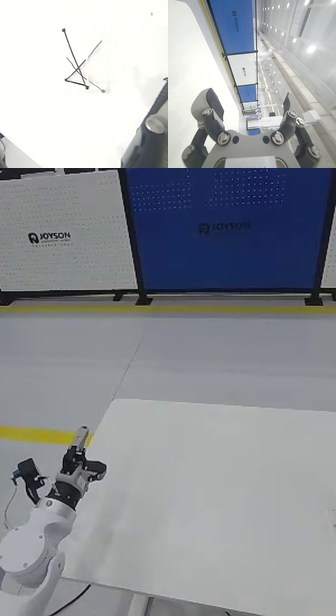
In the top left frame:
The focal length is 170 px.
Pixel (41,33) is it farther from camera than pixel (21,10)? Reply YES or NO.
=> NO
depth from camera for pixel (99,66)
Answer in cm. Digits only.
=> 25
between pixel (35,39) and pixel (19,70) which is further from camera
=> pixel (19,70)
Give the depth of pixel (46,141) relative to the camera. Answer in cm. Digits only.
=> 35
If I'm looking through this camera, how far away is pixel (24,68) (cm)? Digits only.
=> 41
